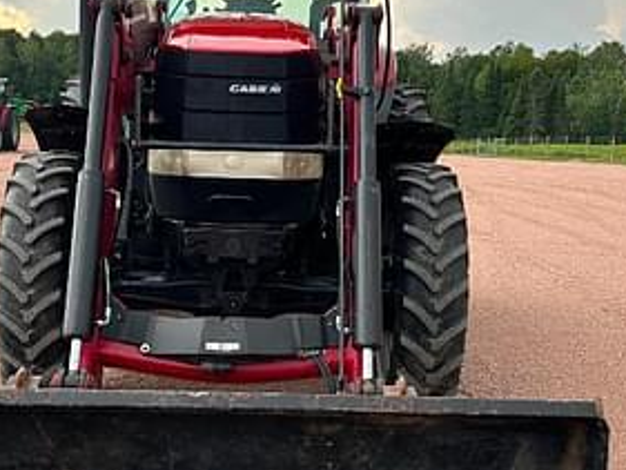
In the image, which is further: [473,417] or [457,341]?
[457,341]

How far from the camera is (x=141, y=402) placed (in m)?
3.14

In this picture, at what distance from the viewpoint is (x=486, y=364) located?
654 centimetres

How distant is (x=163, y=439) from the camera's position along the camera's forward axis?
3.32 m

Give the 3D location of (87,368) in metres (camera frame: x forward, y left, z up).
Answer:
(4.16, 0.80, -0.48)

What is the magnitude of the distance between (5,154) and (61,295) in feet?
82.2

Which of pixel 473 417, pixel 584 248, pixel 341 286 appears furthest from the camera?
pixel 584 248

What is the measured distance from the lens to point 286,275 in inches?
194

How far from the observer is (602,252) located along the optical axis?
12594 millimetres

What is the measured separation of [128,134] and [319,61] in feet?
2.74

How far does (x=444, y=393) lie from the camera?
15.7ft

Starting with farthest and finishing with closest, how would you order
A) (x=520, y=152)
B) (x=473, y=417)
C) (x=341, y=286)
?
(x=520, y=152) > (x=341, y=286) > (x=473, y=417)

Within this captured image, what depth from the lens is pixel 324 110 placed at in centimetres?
484

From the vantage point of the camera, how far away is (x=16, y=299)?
14.9 feet

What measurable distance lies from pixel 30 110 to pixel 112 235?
847 mm

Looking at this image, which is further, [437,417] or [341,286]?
[341,286]

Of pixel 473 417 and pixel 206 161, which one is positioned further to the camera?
pixel 206 161

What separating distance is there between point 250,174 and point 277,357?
72 cm

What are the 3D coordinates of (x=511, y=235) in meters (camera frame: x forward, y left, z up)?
(14.24, -2.37, -0.01)

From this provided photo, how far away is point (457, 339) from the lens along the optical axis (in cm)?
472

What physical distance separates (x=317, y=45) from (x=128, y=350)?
1.52 meters

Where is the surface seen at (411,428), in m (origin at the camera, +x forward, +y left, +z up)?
(3.31, -0.28, -0.55)

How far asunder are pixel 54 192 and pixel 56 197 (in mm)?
33
